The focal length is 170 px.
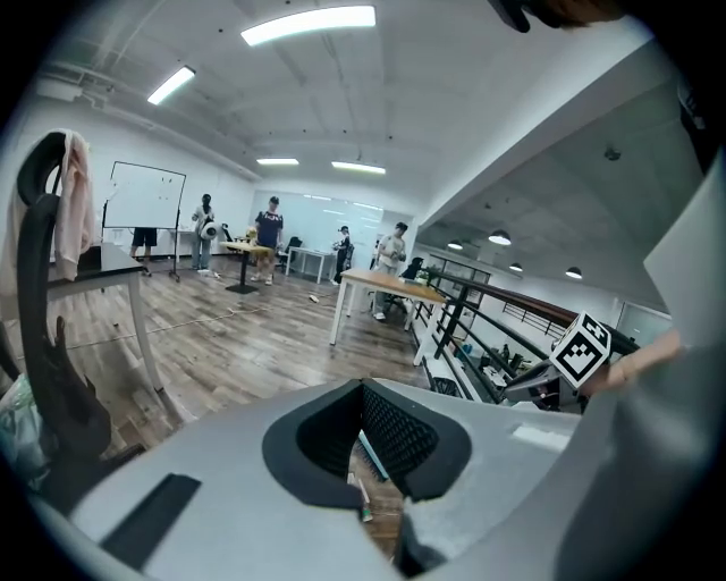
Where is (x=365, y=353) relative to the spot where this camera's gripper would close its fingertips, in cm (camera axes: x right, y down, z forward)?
(4.0, 59.3, 161.6)

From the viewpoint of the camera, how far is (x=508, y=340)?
19.091ft

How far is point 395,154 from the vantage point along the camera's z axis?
11.472ft

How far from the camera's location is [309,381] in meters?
1.15

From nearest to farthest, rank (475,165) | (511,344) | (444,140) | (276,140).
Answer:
1. (475,165)
2. (444,140)
3. (276,140)
4. (511,344)

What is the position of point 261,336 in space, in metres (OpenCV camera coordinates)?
(-0.973, 0.439, 1.511)

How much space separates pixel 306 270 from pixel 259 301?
2833 mm

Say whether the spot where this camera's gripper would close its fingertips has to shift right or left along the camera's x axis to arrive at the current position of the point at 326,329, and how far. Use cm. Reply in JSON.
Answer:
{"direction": "left", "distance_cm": 43.0}

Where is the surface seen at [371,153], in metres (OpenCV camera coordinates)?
(0.261, -3.512, 3.671)

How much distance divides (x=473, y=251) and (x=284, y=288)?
6775 mm

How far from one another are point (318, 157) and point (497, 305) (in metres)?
9.43

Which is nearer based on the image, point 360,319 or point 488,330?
point 360,319

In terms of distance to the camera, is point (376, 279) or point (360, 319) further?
point (360, 319)

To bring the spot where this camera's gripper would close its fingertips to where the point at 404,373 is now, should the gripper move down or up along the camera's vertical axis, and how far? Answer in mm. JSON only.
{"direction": "down", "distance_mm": 731}

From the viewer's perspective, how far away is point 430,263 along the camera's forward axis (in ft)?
24.21

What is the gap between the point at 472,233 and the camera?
19.358 feet

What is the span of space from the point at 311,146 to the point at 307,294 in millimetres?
4051

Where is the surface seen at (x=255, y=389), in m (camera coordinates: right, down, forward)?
(-0.693, 0.648, 0.935)

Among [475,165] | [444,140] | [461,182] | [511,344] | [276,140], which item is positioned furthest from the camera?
[511,344]

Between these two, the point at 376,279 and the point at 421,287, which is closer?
the point at 376,279

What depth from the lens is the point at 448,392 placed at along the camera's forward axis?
100.6 centimetres

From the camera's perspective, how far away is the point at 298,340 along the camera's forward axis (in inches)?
64.30

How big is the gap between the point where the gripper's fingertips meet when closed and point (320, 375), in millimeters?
1341

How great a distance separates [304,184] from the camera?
460.7cm

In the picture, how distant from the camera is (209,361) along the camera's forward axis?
0.98 m

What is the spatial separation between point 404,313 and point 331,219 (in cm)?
337.6

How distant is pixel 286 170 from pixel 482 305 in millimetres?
9604
